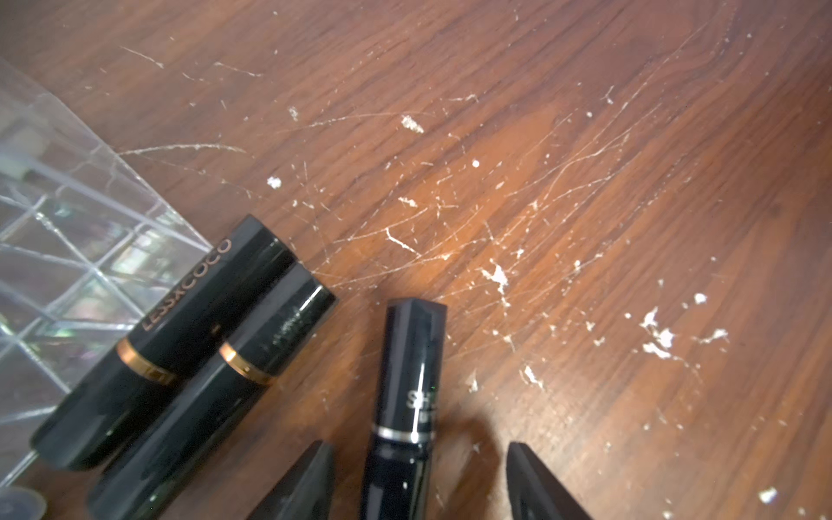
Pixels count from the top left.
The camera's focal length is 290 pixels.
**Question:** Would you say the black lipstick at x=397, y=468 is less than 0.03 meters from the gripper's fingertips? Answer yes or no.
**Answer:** yes

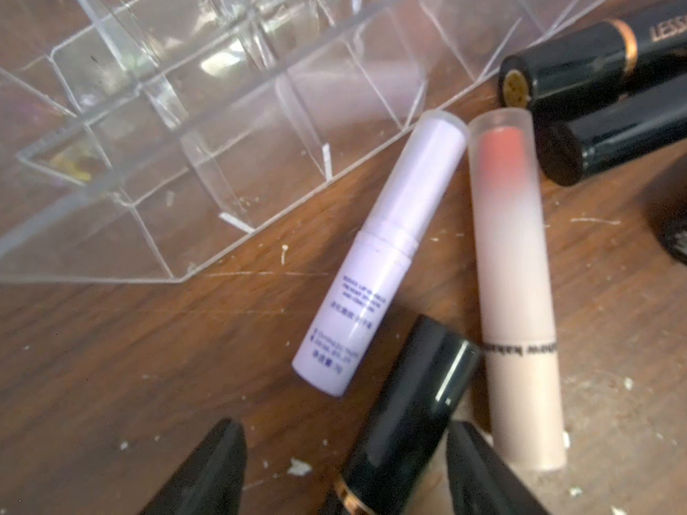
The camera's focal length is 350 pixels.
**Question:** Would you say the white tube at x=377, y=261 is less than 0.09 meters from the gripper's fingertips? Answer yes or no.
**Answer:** yes

